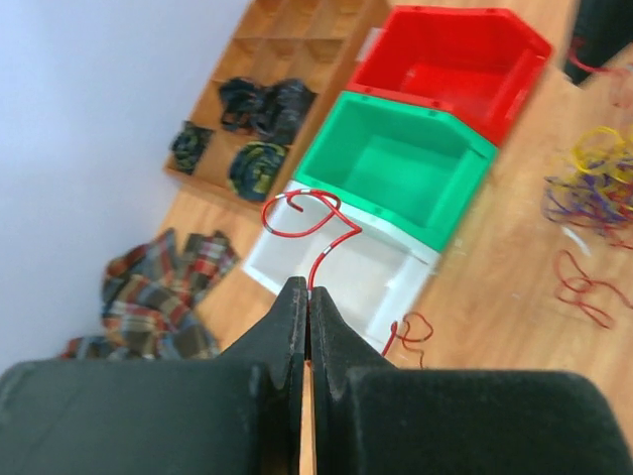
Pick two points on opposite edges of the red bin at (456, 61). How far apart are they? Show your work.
True span ≈ 18.2 cm
Opposite edges: (381, 32), (531, 89)
Apparent span = sqrt((531 - 381)^2 + (89 - 32)^2) = 160 px
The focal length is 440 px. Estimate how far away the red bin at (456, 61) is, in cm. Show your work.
Distance = focal length * true span / apparent span = 440 * 18.2 / 160 = 50.0 cm
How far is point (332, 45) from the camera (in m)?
0.625
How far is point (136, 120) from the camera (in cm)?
66.9
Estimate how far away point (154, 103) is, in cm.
68.1
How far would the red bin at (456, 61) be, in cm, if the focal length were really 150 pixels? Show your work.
Distance = focal length * true span / apparent span = 150 * 18.2 / 160 = 17.1 cm
